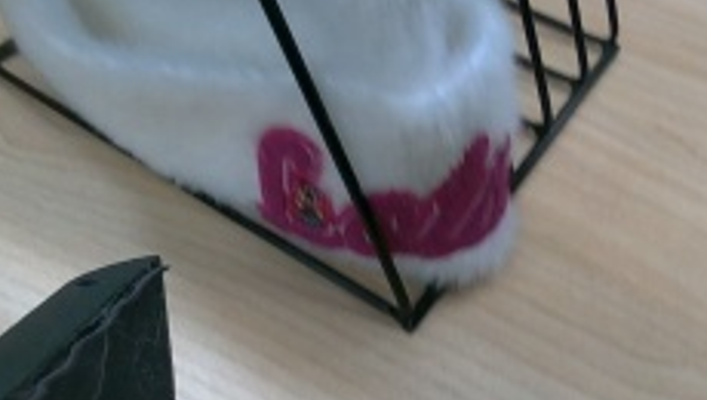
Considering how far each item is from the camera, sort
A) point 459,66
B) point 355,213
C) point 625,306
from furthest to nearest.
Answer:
point 625,306
point 355,213
point 459,66

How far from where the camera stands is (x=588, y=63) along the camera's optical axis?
0.267 metres

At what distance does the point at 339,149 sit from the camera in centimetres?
15.7

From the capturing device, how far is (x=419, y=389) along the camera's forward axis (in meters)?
0.180

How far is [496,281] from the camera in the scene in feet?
0.663

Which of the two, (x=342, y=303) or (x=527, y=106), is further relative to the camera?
(x=527, y=106)

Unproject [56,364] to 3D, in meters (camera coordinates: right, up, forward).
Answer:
(-0.029, -0.016, 0.067)

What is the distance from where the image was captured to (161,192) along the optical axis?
0.223 metres

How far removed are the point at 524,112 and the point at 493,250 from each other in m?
0.078

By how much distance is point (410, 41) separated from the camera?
13.8 centimetres

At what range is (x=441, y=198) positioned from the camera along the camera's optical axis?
0.548 feet

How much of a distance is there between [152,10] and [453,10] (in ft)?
0.261

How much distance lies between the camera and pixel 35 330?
0.072m

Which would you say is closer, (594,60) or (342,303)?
(342,303)

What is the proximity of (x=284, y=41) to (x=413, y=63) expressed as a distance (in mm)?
27

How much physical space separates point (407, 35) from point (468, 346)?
0.093 m

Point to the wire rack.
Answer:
(410, 315)

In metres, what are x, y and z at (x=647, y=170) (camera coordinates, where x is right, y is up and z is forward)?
(0.105, 0.010, 0.232)
